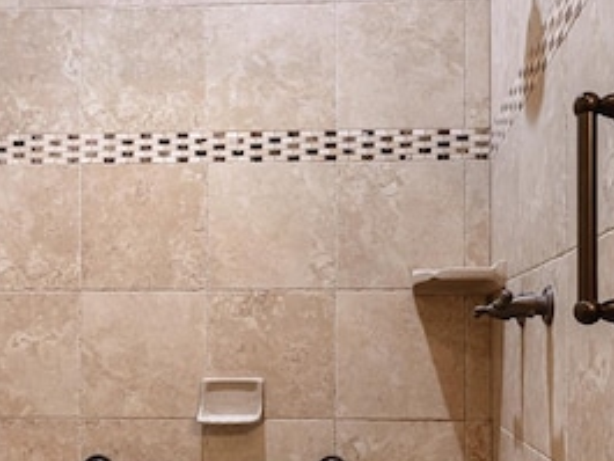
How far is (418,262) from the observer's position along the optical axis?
1988mm

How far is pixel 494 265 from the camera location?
6.26ft

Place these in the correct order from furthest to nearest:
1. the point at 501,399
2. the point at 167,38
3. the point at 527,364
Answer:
1. the point at 167,38
2. the point at 501,399
3. the point at 527,364

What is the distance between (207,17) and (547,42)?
1.02 m

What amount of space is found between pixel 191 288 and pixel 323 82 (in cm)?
60

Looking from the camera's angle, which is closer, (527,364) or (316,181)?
(527,364)

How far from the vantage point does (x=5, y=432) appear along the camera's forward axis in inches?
80.9

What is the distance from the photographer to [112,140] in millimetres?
2103

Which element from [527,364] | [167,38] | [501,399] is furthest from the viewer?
[167,38]

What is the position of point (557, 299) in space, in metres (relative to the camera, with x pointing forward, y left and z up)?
(1.23, -0.39, -0.11)

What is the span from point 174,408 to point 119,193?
0.55 metres

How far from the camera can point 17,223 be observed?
211cm

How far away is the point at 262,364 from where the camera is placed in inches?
78.6

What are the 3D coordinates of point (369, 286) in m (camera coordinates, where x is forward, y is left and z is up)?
(1.99, -0.16, -0.14)

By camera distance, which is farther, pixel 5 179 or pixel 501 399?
pixel 5 179

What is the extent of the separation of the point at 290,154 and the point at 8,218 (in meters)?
0.73

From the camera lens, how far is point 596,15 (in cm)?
106

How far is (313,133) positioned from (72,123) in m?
0.61

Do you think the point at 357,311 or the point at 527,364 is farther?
the point at 357,311

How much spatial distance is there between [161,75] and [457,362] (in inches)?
40.4

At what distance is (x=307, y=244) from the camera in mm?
2020

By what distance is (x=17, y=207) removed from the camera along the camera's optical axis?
2.12m

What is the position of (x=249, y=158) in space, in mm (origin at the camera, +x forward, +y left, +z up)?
(2059, 139, 172)
